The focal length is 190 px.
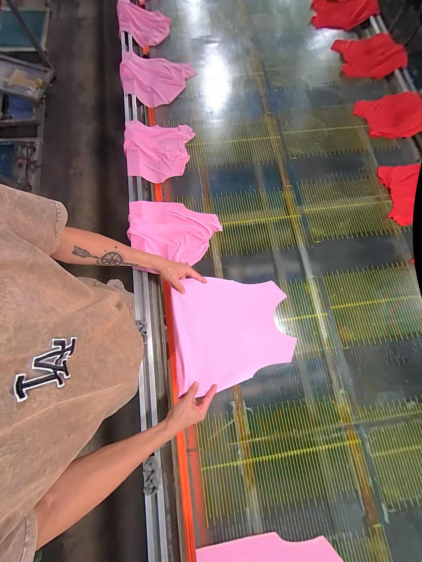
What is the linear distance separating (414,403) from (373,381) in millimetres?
136

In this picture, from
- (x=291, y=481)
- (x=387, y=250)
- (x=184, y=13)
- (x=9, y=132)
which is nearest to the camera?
(x=291, y=481)

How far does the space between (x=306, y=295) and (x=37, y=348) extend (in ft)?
2.446

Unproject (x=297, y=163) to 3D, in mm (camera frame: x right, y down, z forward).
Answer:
(392, -535, 882)

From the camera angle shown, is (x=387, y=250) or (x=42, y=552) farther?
(x=42, y=552)

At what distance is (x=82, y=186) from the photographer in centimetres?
177.9

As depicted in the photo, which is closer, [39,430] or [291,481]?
[39,430]

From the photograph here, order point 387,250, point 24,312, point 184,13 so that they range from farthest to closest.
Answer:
point 184,13, point 387,250, point 24,312

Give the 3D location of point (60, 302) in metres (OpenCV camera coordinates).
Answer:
(-0.220, 0.032, 0.285)

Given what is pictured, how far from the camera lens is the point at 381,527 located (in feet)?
1.825

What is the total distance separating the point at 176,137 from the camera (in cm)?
87.4

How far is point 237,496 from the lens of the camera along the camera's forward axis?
0.567 m

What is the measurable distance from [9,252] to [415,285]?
3.713 feet

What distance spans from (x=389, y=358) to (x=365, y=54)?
1572 millimetres

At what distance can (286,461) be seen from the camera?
23.12 inches

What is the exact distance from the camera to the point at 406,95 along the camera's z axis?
36.76 inches

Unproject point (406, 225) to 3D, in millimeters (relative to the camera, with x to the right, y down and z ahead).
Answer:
(801, -229, 797)

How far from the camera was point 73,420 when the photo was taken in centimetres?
27.8

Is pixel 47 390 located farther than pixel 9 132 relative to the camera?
No

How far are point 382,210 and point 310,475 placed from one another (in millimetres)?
998

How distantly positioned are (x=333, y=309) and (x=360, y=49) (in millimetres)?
1508

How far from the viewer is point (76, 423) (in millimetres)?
290

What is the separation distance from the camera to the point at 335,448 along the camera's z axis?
1.965 ft
